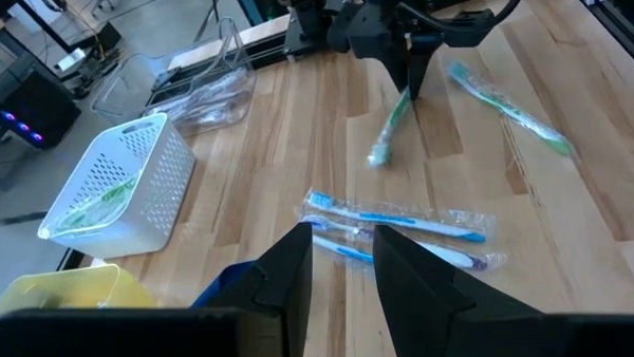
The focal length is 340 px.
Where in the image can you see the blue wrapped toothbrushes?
(401,221)

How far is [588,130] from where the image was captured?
13.10 inches

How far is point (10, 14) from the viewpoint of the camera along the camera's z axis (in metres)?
3.560

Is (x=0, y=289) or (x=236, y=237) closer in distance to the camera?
(x=236, y=237)

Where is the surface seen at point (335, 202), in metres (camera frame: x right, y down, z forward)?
(0.020, 0.027, 0.386)

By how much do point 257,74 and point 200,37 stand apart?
3088 mm

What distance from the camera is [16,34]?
3.603 m

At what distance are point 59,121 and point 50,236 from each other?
350.2cm

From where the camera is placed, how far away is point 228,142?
54.3 cm

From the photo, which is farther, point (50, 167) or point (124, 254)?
point (50, 167)

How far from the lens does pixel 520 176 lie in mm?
328

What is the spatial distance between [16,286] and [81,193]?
139 mm

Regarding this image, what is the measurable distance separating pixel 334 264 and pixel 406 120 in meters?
0.203

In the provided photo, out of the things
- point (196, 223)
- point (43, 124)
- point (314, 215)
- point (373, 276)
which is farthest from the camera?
point (43, 124)

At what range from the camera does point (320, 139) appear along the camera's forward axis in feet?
1.530

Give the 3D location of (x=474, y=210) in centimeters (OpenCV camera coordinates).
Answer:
(14.9, 3.0, 32.4)

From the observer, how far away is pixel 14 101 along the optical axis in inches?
112.05

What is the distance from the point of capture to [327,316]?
312mm
